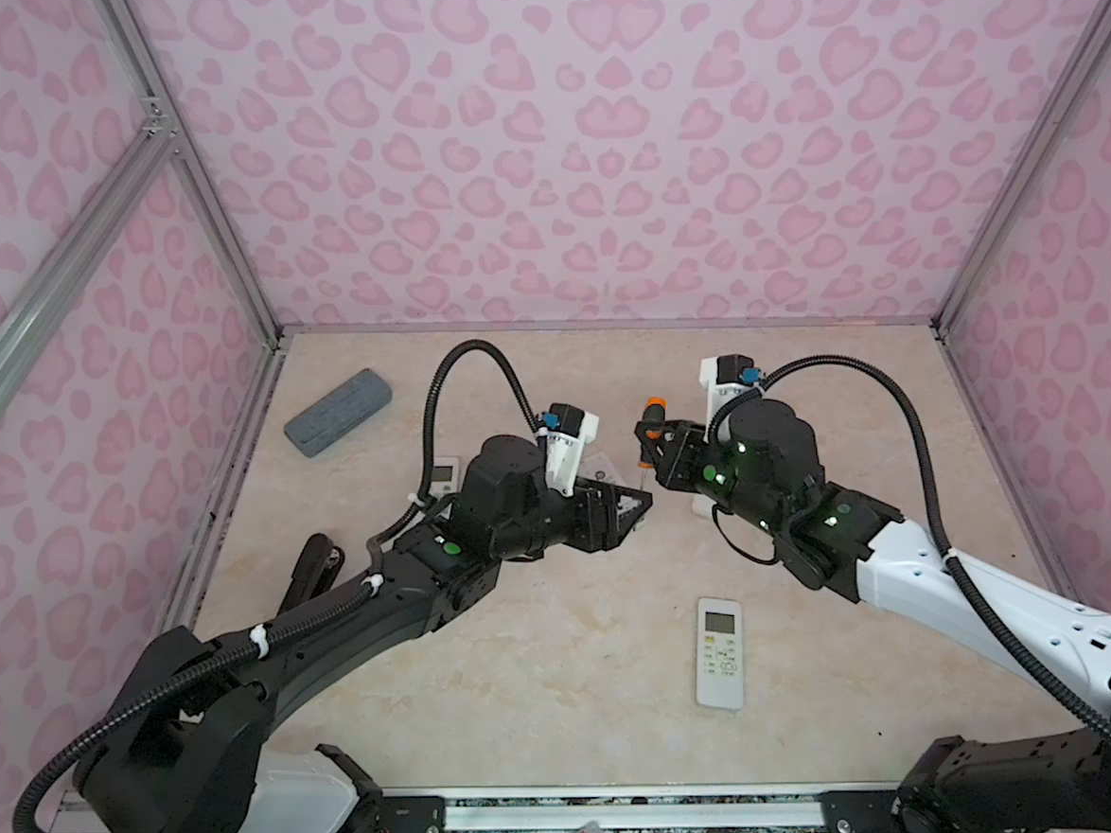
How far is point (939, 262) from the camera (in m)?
1.189
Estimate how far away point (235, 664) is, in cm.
44.9
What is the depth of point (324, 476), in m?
1.044
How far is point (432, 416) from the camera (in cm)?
63.5
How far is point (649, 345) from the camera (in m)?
1.207
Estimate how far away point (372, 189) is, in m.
1.057
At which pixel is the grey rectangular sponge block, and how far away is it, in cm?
(325, 420), 106.9 cm
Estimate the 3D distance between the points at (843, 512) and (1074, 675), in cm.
18.9
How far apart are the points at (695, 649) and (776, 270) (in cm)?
64.3
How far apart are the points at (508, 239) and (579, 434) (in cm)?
50.1
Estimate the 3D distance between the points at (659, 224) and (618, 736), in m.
0.727
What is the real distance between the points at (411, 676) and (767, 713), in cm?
42.5
